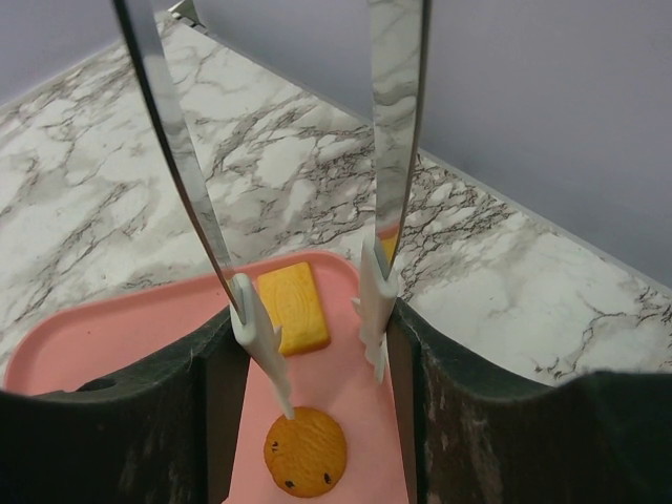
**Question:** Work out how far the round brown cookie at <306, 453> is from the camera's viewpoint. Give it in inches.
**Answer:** About 8.2 in.

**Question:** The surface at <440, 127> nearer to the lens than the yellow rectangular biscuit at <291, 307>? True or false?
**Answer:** false

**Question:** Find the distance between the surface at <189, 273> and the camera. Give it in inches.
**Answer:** 11.1 in, roughly.

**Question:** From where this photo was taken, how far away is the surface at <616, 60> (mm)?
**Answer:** Looks like 218 mm.

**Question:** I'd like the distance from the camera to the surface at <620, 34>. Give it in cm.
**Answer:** That's 21.0 cm.

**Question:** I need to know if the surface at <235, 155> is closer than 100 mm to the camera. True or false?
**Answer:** false

